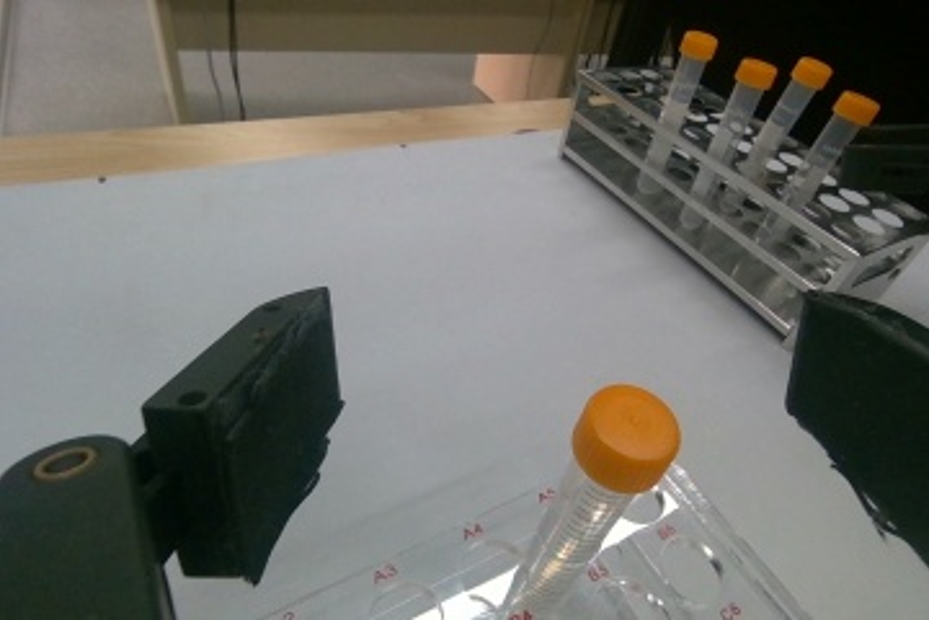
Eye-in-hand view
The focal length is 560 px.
how wide would u say the orange cap seen at <625, 430> is
(Unit: metres) Digits only.
Answer: 0.020
Give me the depth of the orange cap seen at <625, 430>. (Unit: metres) Digits only.
Answer: 0.115
